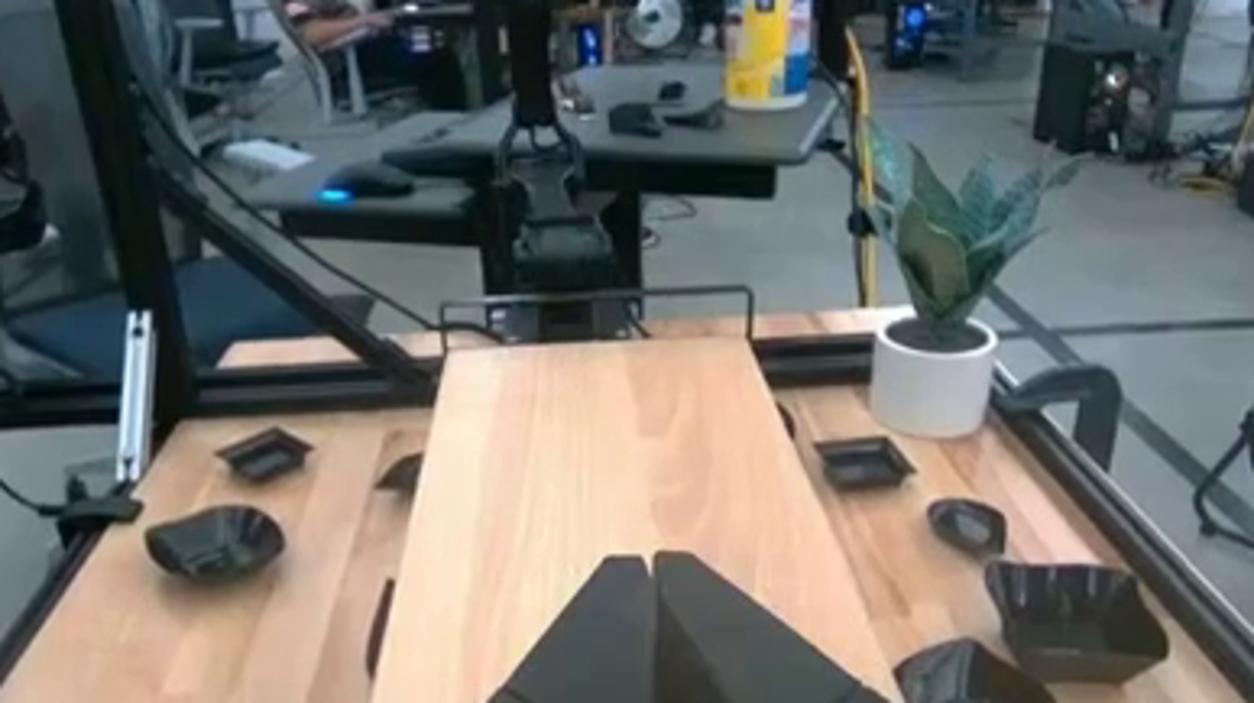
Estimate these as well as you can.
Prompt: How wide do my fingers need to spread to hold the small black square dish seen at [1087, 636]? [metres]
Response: 0.083 metres.

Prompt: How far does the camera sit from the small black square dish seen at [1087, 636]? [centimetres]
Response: 58.4 centimetres.

